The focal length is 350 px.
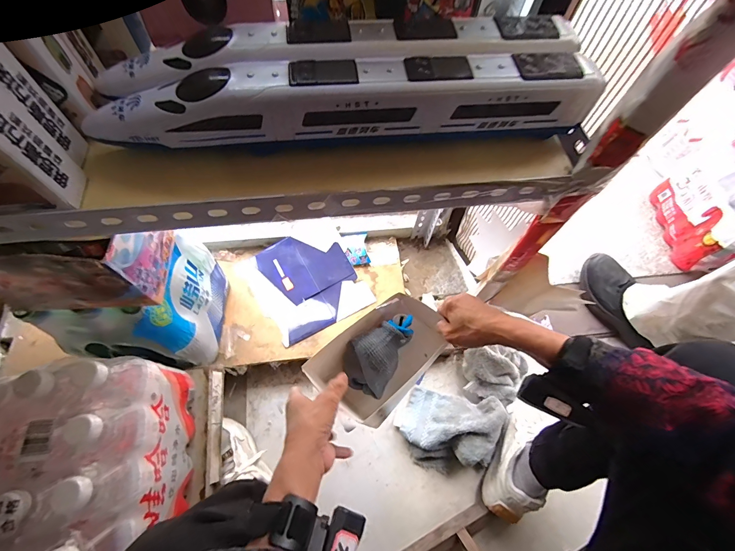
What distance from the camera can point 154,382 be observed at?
0.49 m

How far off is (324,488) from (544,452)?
0.42 meters

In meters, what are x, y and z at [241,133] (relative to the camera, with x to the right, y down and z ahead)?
(-0.099, -0.112, 0.275)

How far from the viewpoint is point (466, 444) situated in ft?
2.18

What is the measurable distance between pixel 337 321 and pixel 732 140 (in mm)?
1009

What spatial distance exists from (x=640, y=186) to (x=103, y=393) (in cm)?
143.4

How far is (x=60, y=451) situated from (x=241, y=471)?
28.9 centimetres

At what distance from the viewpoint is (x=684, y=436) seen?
11.39 inches

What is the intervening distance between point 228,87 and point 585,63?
10.87 inches

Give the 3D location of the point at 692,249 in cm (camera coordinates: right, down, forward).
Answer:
(78.0, -6.3, 84.1)

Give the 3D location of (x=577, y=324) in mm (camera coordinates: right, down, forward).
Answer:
(495, 116, 824)

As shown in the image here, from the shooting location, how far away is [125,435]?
0.43 metres

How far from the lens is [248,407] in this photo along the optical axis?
29.03 inches

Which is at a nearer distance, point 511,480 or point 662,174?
point 511,480

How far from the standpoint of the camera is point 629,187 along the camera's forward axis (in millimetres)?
1147

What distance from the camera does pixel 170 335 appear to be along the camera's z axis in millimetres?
550

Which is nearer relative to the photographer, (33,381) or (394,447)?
(33,381)

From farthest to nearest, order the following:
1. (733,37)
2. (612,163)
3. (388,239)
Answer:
1. (388,239)
2. (612,163)
3. (733,37)

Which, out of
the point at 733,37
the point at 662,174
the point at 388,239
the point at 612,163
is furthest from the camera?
the point at 662,174

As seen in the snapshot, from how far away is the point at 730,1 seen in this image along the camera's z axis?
0.17 metres

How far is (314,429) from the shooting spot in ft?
1.07

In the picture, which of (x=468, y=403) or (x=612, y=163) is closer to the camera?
(x=612, y=163)

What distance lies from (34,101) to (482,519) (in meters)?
0.83
